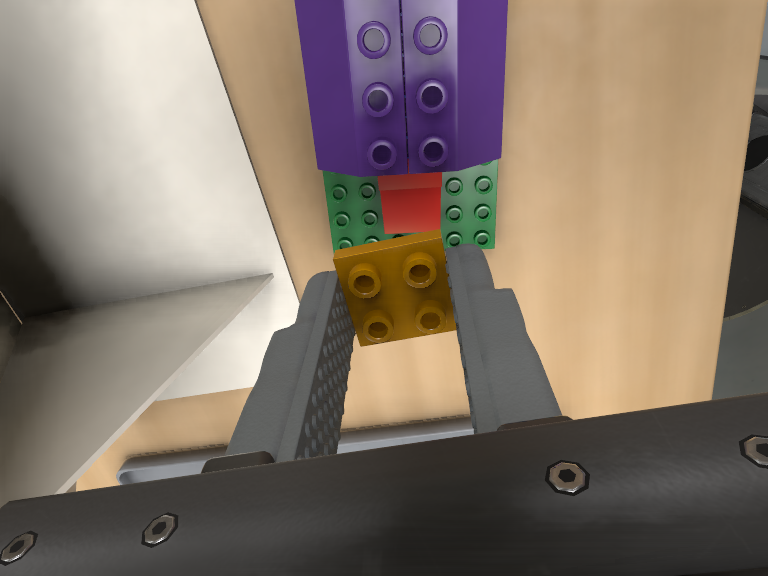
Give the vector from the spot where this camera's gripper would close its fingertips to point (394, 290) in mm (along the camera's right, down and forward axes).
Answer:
(-1, 1, -7)

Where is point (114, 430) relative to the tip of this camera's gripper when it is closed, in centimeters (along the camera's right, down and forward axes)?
(-11.6, 5.9, 5.2)

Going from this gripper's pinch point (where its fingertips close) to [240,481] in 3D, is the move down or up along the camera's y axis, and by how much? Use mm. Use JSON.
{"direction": "down", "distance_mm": 27}

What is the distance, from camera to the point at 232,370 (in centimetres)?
34.9

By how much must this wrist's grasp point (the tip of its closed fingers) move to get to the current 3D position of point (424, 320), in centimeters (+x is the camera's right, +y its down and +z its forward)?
(0.8, 1.0, -0.3)

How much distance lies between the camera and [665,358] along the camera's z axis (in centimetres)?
33.4

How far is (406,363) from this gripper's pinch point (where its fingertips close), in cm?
19.9

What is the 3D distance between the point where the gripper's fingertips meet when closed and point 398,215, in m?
0.125

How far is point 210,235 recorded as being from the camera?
0.298 metres

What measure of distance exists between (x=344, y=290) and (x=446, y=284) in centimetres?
3.0

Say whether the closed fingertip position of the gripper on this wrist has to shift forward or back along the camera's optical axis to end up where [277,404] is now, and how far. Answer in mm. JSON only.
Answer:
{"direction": "back", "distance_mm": 54}

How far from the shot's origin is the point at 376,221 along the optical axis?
0.924 ft

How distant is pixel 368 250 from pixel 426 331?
0.030 meters

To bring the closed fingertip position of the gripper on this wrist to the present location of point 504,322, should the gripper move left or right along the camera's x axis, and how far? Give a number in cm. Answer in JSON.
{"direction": "right", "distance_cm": 2.1}

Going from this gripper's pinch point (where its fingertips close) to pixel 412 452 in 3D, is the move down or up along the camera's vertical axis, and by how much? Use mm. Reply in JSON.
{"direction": "down", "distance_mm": 22}

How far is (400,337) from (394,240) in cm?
3.1

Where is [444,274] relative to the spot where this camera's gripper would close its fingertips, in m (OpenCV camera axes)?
(0.013, -0.003, -0.010)

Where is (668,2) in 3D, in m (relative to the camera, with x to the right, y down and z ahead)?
(0.134, -0.134, 0.233)

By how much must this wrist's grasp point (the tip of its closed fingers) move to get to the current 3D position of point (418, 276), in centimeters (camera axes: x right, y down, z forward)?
(0.5, -0.3, -1.0)

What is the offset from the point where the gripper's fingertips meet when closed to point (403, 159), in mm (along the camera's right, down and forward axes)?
(2, -41, 6)
